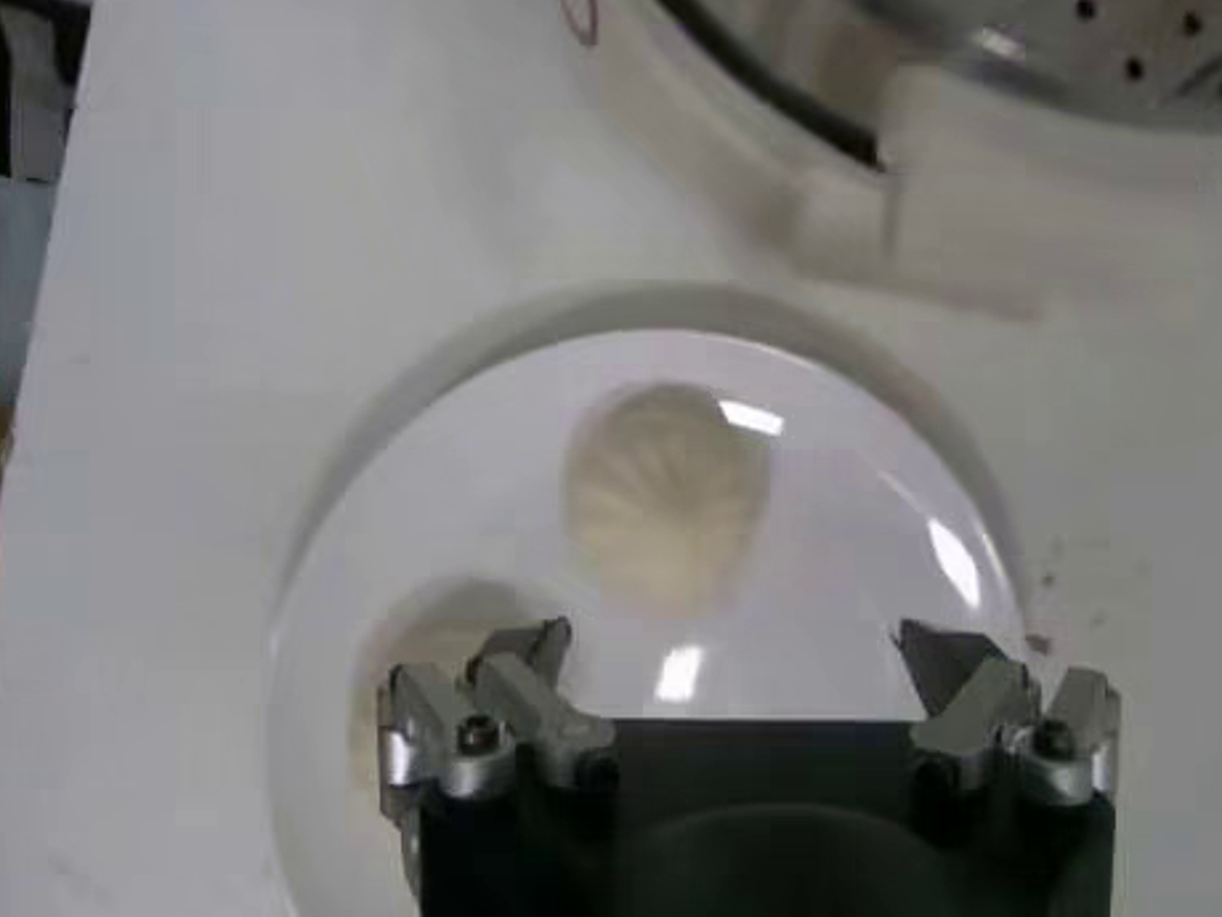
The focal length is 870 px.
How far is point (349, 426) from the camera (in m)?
0.350
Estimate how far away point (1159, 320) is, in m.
0.398
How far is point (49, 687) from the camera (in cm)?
33.3
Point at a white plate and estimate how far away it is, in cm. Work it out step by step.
Pixel: (439, 554)
Opposite edges: (268, 709), (933, 454)
Span in pixels = sqrt((933 - 268)**2 + (709 - 454)**2) = 712 px
True span ~ 27.7 cm
Depth = focal length * true span / span in pixels = 870 * 27.7 / 712 = 33.8 cm
